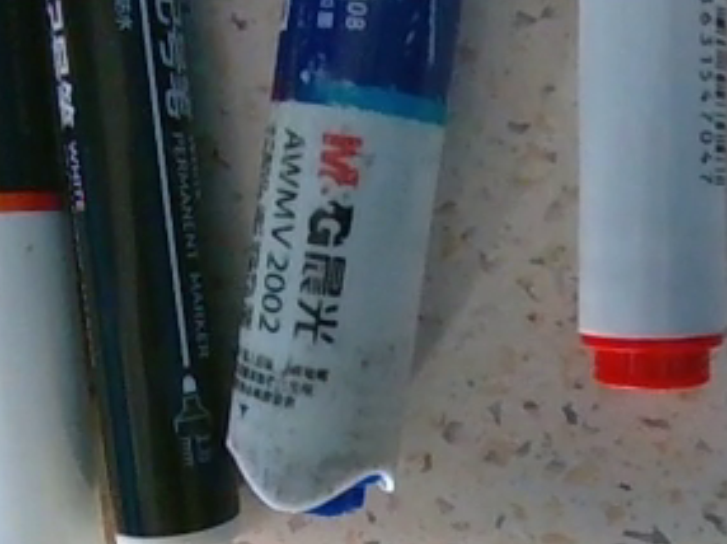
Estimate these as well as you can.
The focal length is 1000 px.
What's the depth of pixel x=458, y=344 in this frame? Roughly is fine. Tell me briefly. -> Approximately 12 cm.
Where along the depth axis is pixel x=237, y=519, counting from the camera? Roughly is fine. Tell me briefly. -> Around 12 cm.
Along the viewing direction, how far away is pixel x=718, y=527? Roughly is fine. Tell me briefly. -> Approximately 11 cm.
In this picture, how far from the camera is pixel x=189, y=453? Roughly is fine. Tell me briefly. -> Estimated at 12 cm.
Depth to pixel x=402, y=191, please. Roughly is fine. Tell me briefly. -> 11 cm.
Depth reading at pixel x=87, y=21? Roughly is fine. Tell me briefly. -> Somewhere near 11 cm.
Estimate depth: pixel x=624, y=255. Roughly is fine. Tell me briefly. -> Roughly 10 cm.
